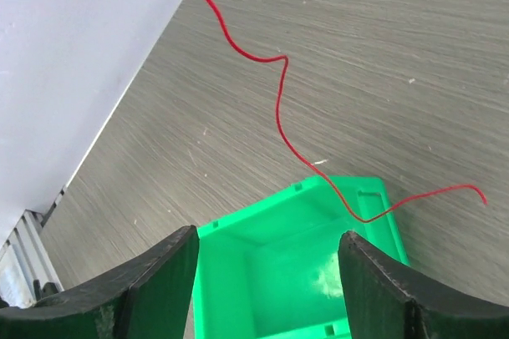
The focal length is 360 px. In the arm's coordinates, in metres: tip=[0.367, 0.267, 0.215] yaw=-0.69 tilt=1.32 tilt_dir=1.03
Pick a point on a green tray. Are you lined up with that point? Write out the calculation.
Green tray: at (269, 302)
Spot straight below the gripper: (389, 295)
Error right in the picture ≈ -0.120 m
Error up in the picture ≈ 0.002 m
Picture right, in the arm's axes = (cos(yaw), sin(yaw)) = (cos(-0.69), sin(-0.69)) = (0.771, -0.637)
Picture up, in the arm's axes = (-sin(yaw), cos(yaw)) = (0.637, 0.771)
Move = error right × picture right + error up × picture up = -0.120 × (0.771, -0.637) + 0.002 × (0.637, 0.771) = (-0.091, 0.078) m
Target = tip + move = (0.367, 0.267) + (-0.091, 0.078) = (0.276, 0.345) m
Length of the move = √((-0.091)² + 0.078²) = 0.120 m
Lined up (within 0.02 m)? 0.120 ≥ 0.02, so no
